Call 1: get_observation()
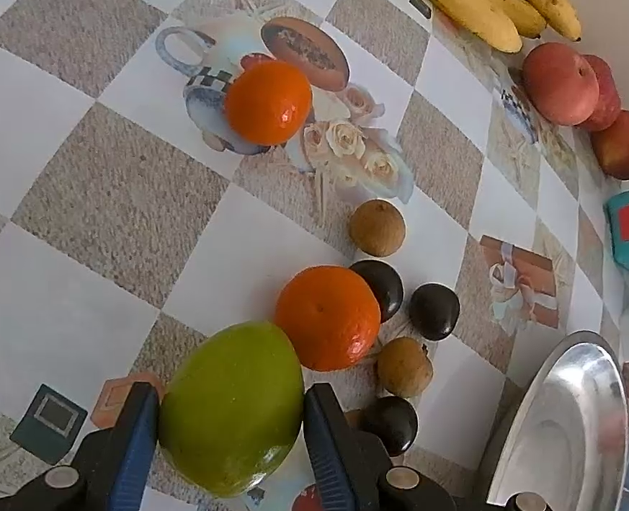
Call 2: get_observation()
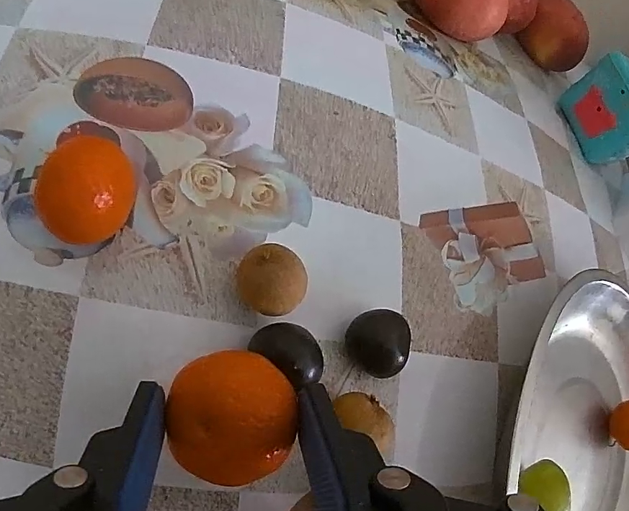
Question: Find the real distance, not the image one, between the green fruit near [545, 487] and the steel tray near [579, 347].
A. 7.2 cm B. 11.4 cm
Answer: B.

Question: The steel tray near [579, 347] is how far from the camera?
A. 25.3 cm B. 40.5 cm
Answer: A.

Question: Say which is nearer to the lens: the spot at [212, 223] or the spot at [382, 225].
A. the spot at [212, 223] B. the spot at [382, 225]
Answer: A.

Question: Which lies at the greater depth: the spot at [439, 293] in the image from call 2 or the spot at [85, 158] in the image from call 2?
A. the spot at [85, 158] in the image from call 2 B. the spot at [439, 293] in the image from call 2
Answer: B.

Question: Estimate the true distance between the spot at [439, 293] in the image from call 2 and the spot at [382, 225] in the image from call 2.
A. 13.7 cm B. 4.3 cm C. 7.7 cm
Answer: B.

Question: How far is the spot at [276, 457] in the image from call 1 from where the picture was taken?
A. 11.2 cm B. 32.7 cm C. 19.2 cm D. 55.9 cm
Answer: A.

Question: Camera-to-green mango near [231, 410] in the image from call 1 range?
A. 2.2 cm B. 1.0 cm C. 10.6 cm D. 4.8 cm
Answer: C.

